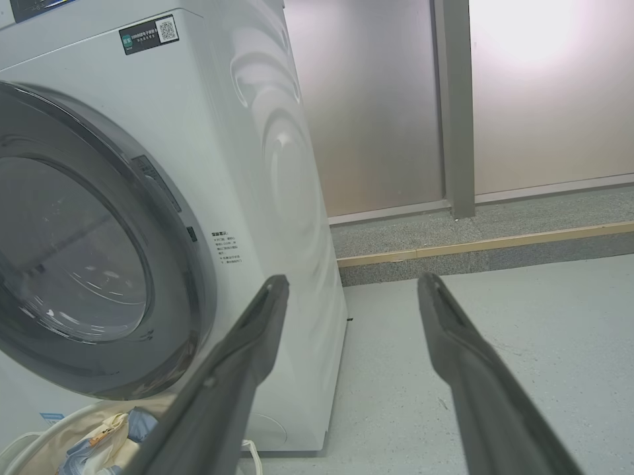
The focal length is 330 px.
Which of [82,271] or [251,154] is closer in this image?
[251,154]

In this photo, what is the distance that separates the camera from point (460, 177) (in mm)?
1196

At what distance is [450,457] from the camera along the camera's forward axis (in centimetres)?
55.6

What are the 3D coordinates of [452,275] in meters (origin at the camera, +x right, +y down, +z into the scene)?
(0.467, 0.133, 1.088)

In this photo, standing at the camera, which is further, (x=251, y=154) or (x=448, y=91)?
(x=448, y=91)

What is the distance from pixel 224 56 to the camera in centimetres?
43.5

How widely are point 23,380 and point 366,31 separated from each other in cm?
135.3

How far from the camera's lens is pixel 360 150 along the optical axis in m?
1.317

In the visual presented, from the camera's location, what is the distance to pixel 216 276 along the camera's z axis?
47.7 cm

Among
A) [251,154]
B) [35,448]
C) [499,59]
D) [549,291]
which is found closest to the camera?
[251,154]

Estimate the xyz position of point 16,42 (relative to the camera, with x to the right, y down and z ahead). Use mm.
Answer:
(-384, -250, 432)

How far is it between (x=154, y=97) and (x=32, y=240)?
0.365 metres

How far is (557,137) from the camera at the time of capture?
1147 mm

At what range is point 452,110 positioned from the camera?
1.110 metres

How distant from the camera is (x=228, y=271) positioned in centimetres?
47.1

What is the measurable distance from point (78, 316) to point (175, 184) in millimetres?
363

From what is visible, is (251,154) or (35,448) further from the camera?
(35,448)

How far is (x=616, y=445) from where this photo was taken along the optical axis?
19.15 inches

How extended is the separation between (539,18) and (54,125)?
137.4 cm

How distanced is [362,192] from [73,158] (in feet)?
3.559

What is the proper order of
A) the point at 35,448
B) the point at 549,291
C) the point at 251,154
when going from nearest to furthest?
the point at 251,154
the point at 35,448
the point at 549,291

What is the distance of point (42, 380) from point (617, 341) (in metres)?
1.232

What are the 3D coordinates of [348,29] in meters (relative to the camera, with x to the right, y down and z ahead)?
(0.111, -0.749, 1.146)
